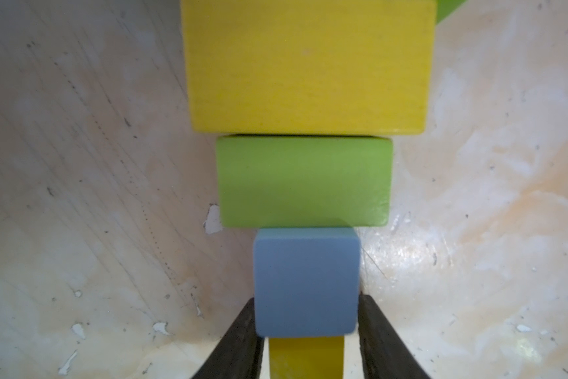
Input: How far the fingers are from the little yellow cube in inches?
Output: 0.9 inches
